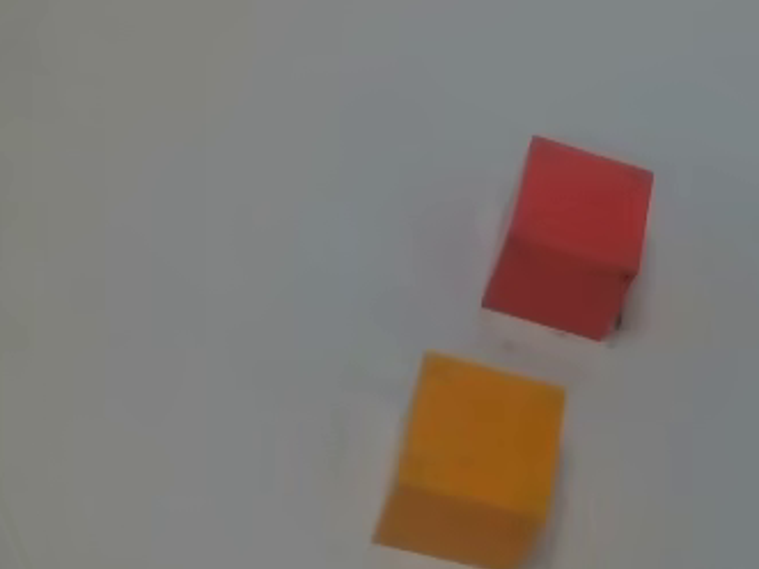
Input: Am I right that the red block near 569,264 is wider than 2 centimeters?
Output: yes
Input: The red block near 569,264 is how far from the camera? Use cm.
Output: roughly 40.5 centimeters
Input: Please estimate how far the small orange matte cube near 482,439 lies from the red block near 569,264. Use cm.
Output: roughly 7.1 centimeters
Input: Judging by the image, how wide do you think the small orange matte cube near 482,439 is? Use cm.
Output: roughly 3.9 centimeters
